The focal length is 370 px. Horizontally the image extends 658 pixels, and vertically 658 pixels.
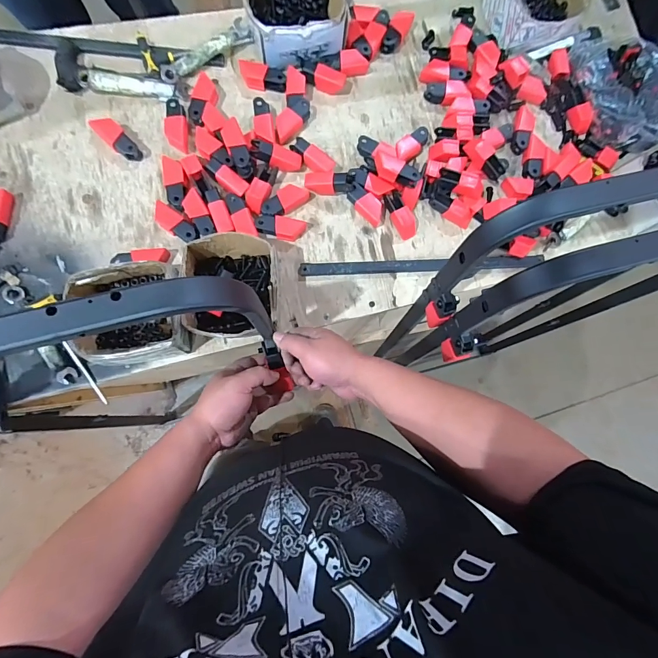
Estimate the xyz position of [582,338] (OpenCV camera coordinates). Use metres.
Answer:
(1.160, 0.043, 1.614)

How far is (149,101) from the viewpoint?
70.9cm

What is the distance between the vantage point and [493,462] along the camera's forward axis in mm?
339

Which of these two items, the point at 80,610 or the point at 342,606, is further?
the point at 80,610

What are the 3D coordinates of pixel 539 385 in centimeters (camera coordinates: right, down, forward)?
(86.9, 23.1, 145.9)

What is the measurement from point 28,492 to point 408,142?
1629mm

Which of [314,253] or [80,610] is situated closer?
[80,610]

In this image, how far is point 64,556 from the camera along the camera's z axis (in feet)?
1.044

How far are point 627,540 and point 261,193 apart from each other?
656 mm

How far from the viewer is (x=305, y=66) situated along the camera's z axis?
72.2 cm

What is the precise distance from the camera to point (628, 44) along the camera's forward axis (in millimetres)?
808

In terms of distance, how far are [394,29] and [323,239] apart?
456mm

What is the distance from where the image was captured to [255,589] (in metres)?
0.243

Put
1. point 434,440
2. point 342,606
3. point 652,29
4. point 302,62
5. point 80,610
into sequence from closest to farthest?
point 342,606 → point 80,610 → point 434,440 → point 302,62 → point 652,29

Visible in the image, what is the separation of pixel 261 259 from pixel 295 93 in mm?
331

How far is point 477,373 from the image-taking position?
1.493m

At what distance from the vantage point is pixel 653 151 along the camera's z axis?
0.711 metres

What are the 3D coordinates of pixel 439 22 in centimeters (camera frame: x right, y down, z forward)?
(23.8, -64.6, 79.3)

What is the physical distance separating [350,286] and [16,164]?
0.605 metres

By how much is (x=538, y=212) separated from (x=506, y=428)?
0.229 m

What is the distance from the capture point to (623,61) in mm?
807

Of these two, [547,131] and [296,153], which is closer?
[296,153]

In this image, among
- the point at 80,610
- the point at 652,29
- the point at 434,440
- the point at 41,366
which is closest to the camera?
the point at 80,610
